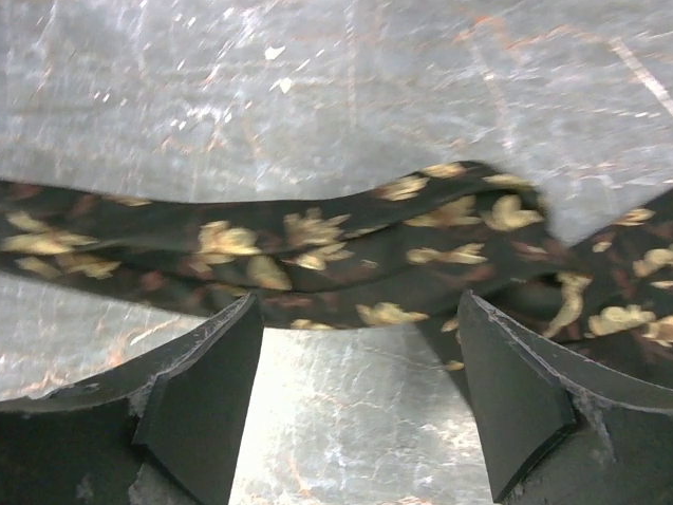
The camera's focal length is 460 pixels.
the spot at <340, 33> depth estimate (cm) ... 29
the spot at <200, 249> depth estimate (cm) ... 25
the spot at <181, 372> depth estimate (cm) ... 9
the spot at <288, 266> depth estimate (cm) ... 25
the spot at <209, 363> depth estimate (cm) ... 10
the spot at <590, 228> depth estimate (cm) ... 25
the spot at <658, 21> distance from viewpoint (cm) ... 26
